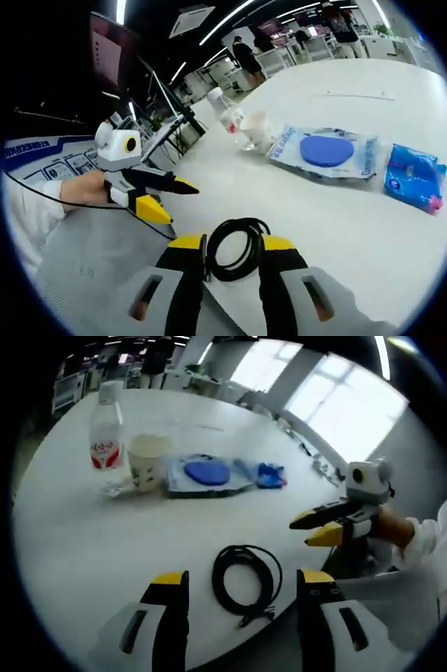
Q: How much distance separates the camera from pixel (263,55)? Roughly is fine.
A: 2194 mm
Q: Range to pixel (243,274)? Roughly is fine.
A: 163 mm
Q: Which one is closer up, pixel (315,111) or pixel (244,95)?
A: Pixel (315,111)
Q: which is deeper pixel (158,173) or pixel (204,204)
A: Pixel (204,204)
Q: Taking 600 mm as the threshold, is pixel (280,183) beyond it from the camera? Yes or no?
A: No
